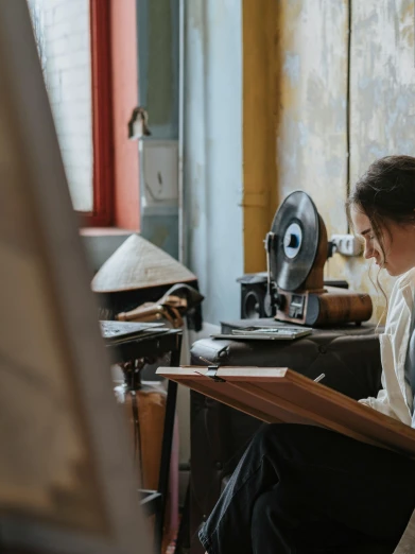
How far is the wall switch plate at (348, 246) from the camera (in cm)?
358.6
